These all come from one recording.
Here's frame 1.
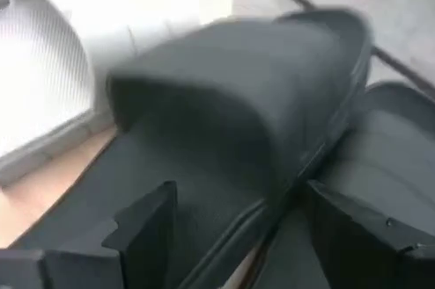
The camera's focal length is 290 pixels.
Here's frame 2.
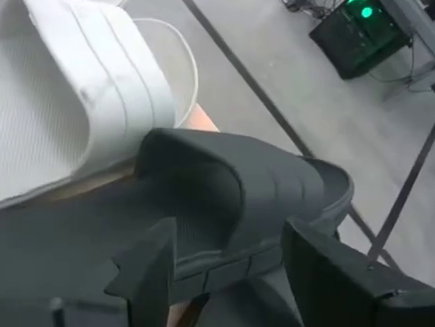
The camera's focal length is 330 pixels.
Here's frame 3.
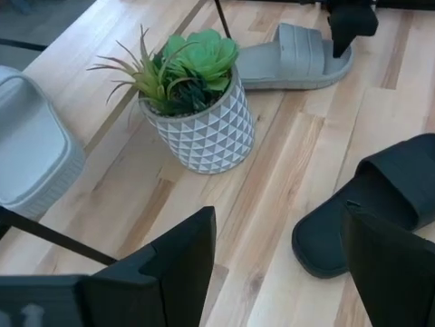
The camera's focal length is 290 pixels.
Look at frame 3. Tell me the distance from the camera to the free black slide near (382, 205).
0.328 meters
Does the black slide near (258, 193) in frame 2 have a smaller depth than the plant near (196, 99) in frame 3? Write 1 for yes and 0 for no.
1
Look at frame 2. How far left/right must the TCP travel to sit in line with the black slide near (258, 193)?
right by 0.017 meters
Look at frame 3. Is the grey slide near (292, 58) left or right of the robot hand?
right
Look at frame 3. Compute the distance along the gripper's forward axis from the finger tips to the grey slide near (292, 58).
0.389 meters
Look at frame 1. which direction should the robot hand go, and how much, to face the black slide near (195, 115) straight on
left by 0.018 meters, then up by 0.025 meters
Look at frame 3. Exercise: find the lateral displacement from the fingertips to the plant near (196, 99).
left by 0.068 meters
